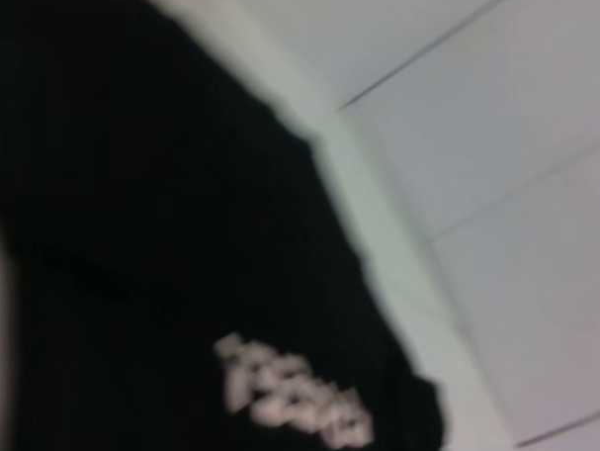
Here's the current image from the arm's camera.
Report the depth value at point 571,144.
Point 571,144 sits 930 mm from the camera.
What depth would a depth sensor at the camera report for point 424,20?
The estimated depth of point 424,20 from the camera is 1090 mm.
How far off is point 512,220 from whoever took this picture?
Along the camera's viewing axis, point 512,220 is 944 mm out.
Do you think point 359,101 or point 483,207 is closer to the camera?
Of point 359,101 and point 483,207, the shallower in depth is point 483,207.
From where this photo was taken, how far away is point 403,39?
From where the picture was taken, point 403,39 is about 1110 mm away.
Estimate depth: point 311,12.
The photo places point 311,12 at a depth of 1026 mm.
